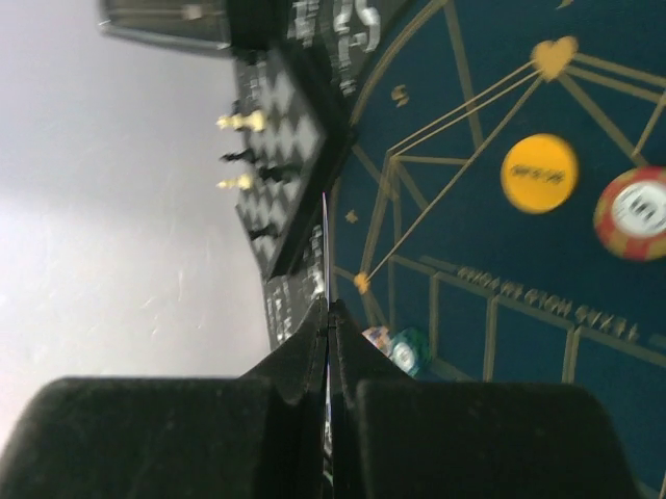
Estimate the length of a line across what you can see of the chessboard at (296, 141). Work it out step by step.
Real size ≈ 29.1 cm
Edge pixels: (296, 43), (296, 262)
Size in pixels = 262 − 43 = 219 px
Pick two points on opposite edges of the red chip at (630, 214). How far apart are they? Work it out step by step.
Real size ≈ 4.5 cm
Edge pixels: (630, 171), (630, 259)
Size in pixels = 259 − 171 = 88 px
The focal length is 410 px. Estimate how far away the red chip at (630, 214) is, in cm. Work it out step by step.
Distance = focal length × real size / size in pixels = 410 × 4.5 / 88 = 21.0 cm
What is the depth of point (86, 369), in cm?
72.4
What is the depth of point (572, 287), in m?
0.255
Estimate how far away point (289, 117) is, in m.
0.457
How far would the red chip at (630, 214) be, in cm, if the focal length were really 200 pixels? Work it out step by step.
Distance = focal length × real size / size in pixels = 200 × 4.5 / 88 = 10.2 cm
